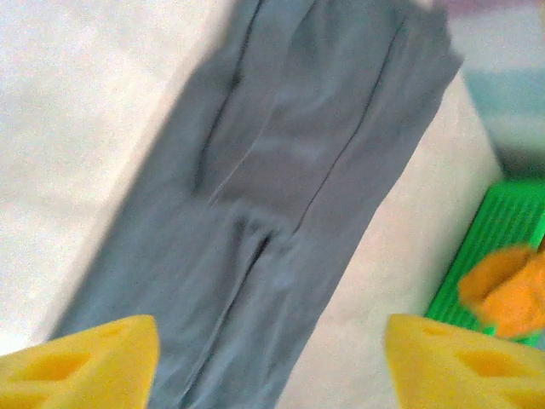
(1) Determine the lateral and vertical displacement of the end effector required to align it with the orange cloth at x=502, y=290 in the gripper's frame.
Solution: 11.7 in right, 8.1 in down
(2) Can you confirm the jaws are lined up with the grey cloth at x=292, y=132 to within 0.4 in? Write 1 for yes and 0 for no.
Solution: 0
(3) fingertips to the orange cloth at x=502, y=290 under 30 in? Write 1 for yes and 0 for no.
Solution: 1
